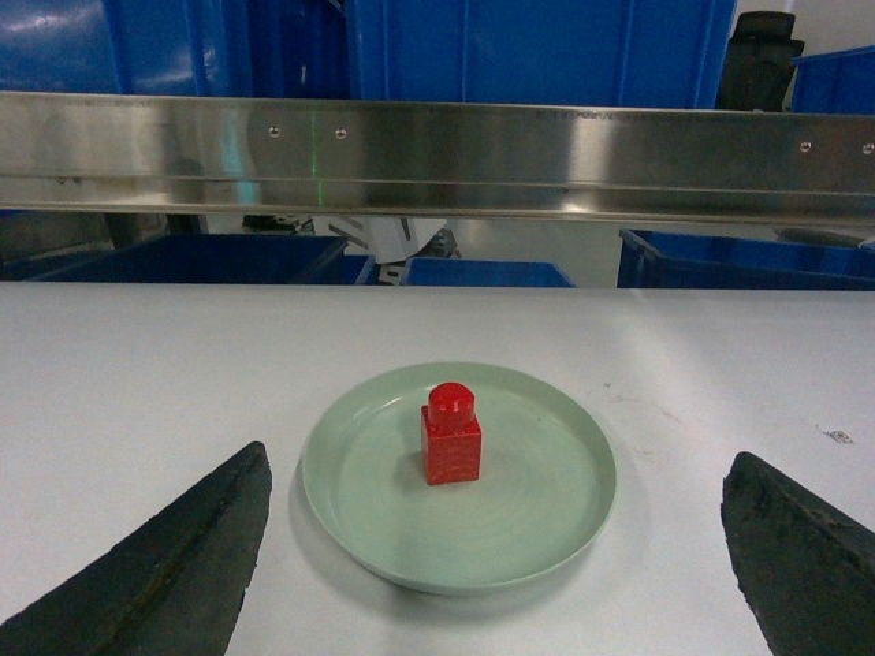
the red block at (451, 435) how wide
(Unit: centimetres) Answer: 3.3 centimetres
